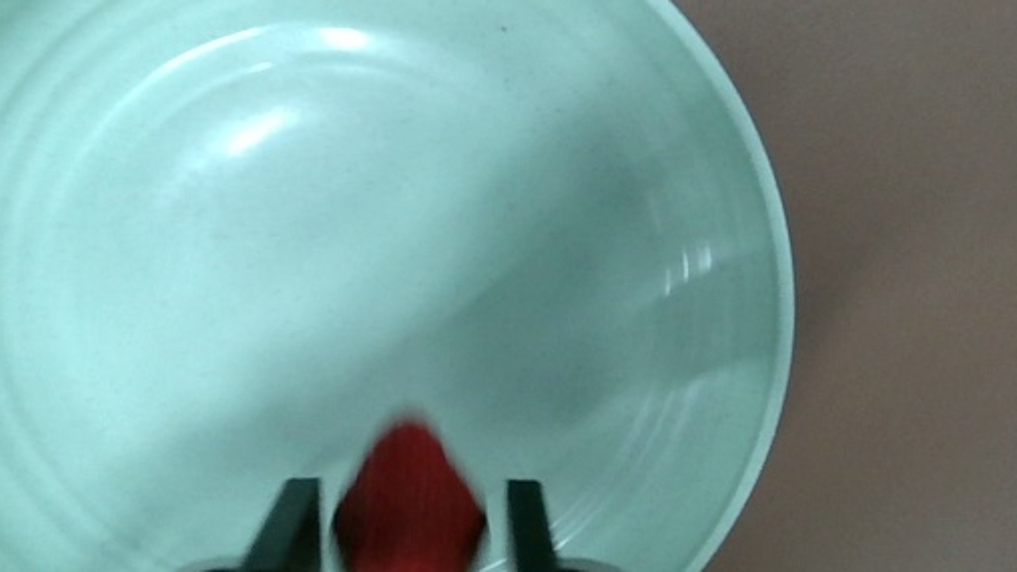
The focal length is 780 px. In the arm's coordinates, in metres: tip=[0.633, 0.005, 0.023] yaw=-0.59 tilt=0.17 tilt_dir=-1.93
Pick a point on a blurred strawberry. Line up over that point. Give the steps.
Blurred strawberry: at (410, 520)
Spot straight below the gripper: (410, 523)
Gap right in the picture ≈ 0.001 m
Gap up in the picture ≈ 0.010 m
Picture right, in the arm's axes = (cos(yaw), sin(yaw)) = (cos(-0.59), sin(-0.59)) = (0.831, -0.556)
Picture up, in the arm's axes = (-sin(yaw), cos(yaw)) = (0.556, 0.831)
Move = gap right × picture right + gap up × picture up = 0.001 × (0.831, -0.556) + 0.010 × (0.556, 0.831) = (0.006, 0.008) m
Goal = tip + move = (0.633, 0.005) + (0.006, 0.008) = (0.639, 0.013) m
Length of the move = √(0.006² + 0.008²) = 0.010 m
Already lined up (within 0.02 m)? 0.010 < 0.02, so yes
